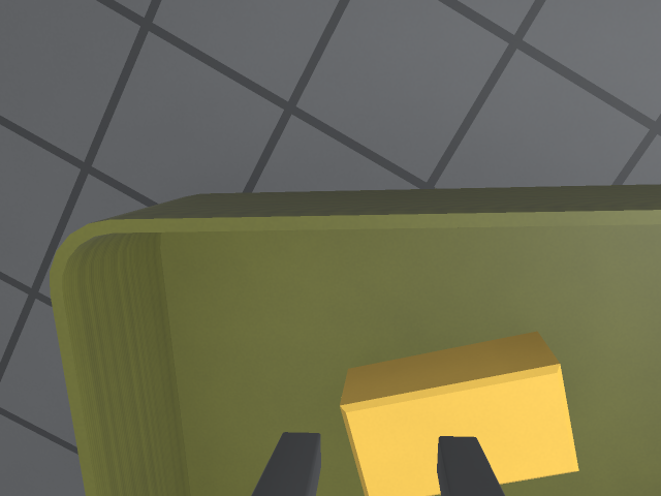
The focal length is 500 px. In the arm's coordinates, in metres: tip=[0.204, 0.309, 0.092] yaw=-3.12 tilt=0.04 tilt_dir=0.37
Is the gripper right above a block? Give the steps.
Block: pixel (459, 401)
Going straight down, the gripper lands at: (381, 421)
Offset right in the picture ≈ 0.019 m
Offset up in the picture ≈ 0.007 m
Picture right, in the arm's axes = (cos(yaw), sin(yaw)) = (cos(-3.12), sin(-3.12)) = (-1.000, -0.022)
Picture up, in the arm's axes = (-sin(yaw), cos(yaw)) = (0.022, -1.000)
Move = offset right × picture right + offset up × picture up = 0.019 × (-1.000, -0.022) + 0.007 × (0.022, -1.000) = (-0.019, -0.007) m
Target = tip + move = (0.204, 0.309) + (-0.019, -0.007) = (0.185, 0.302) m
Length of the move = √((-0.019)² + (-0.007)²) = 0.02025 m
Lined up (within 0.02 m)? 0.02025 ≥ 0.02, so no
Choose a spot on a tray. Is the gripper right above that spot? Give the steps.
Tray: pixel (317, 306)
Going straight down, the gripper lands at: (381, 421)
Offset right in the picture ≈ -0.020 m
Offset up in the picture ≈ 0.020 m
Picture right, in the arm's axes = (cos(yaw), sin(yaw)) = (cos(-3.12), sin(-3.12)) = (-1.000, -0.022)
Picture up, in the arm's axes = (-sin(yaw), cos(yaw)) = (0.022, -1.000)
Move = offset right × picture right + offset up × picture up = -0.020 × (-1.000, -0.022) + 0.020 × (0.022, -1.000) = (0.020, -0.020) m
Target = tip + move = (0.204, 0.309) + (0.020, -0.020) = (0.224, 0.289) m
Length of the move = √(0.020² + (-0.020)²) = 0.028 m
Lined up (within 0.02 m)? 0.028 ≥ 0.02, so no
